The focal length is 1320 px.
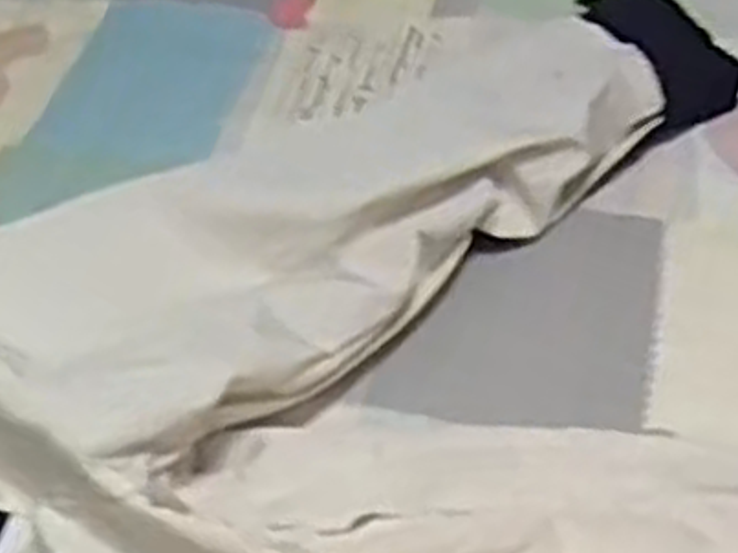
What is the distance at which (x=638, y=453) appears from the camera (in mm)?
628

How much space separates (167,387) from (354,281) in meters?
0.121

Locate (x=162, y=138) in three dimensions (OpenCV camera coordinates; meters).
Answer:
(-0.134, -0.090, 0.856)

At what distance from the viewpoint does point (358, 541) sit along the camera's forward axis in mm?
581

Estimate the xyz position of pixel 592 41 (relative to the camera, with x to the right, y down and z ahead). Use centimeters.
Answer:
(13.8, -14.5, 80.0)

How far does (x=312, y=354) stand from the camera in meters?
0.653

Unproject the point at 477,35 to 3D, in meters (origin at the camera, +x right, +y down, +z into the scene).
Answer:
(0.074, -0.165, 0.894)

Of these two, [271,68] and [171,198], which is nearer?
[171,198]

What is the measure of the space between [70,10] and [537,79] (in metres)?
0.395

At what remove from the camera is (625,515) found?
586 millimetres

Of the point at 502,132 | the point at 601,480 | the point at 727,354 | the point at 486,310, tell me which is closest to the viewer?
the point at 601,480

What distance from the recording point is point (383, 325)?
26.55 inches

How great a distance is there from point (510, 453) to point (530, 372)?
22.1 centimetres

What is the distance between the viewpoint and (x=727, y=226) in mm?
738

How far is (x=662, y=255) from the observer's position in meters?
0.742

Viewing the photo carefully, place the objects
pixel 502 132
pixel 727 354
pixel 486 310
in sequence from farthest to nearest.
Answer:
pixel 486 310 > pixel 502 132 > pixel 727 354

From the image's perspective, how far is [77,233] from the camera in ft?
2.302

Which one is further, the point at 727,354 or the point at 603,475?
the point at 727,354

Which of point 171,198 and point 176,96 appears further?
point 176,96

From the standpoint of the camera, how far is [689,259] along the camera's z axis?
0.722 meters

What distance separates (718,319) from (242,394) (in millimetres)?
254

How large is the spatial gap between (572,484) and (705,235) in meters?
0.198

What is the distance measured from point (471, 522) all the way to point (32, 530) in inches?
7.74
